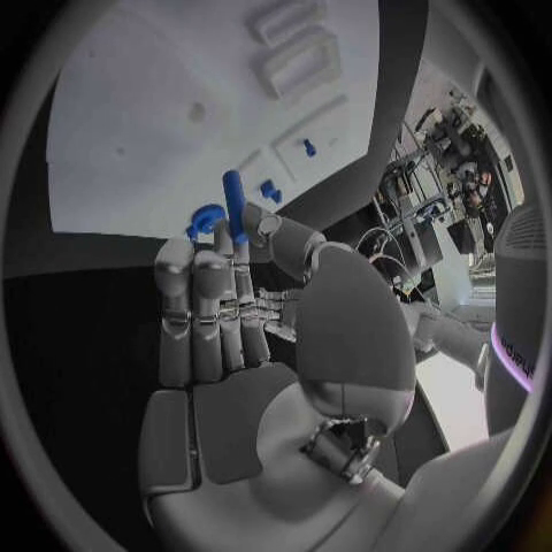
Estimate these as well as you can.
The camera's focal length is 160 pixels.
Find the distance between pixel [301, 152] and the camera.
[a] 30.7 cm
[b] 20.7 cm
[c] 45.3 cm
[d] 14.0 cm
[b] 20.7 cm
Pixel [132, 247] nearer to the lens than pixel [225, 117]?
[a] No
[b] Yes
[a] No
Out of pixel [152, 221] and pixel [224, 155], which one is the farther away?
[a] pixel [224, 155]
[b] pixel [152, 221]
[b] pixel [152, 221]
